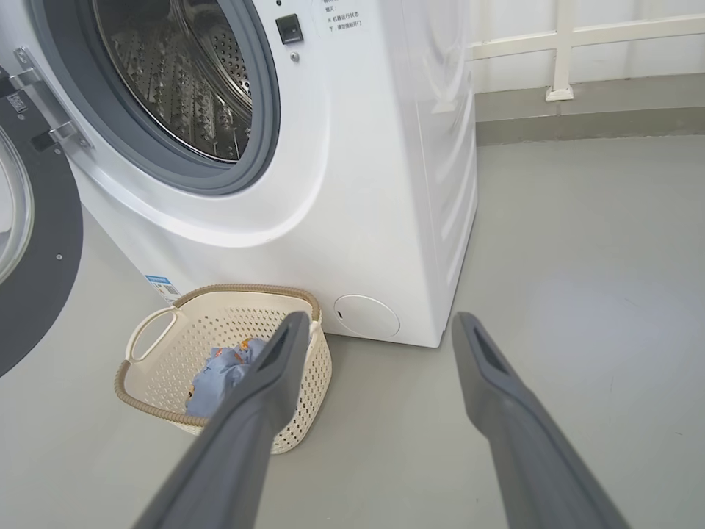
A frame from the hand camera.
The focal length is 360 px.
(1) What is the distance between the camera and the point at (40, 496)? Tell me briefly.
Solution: Its depth is about 0.548 meters.
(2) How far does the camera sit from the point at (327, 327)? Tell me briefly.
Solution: The point at (327, 327) sits about 0.610 meters away.
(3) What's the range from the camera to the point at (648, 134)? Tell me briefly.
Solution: Around 0.870 meters.
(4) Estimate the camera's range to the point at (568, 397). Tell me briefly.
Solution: Its depth is about 0.456 meters.
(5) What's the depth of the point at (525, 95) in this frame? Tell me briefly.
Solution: About 1.056 meters.
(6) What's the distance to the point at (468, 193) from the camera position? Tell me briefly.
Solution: That's 0.681 meters.
